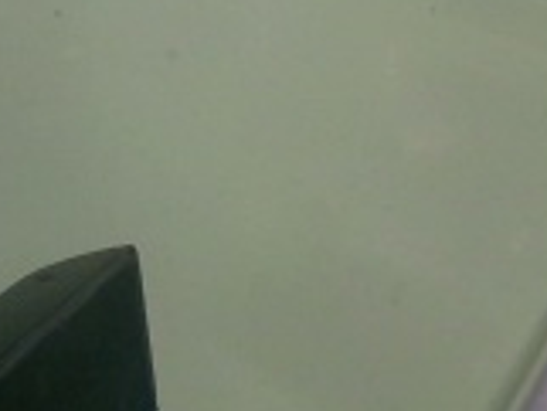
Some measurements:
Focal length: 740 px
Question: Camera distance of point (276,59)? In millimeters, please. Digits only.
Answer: 259

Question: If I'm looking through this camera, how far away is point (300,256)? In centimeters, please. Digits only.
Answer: 21.5

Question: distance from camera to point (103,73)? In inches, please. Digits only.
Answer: 11.0

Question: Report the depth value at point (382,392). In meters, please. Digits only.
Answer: 0.186

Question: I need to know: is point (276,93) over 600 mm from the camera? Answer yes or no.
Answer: No

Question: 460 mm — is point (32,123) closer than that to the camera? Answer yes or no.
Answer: Yes

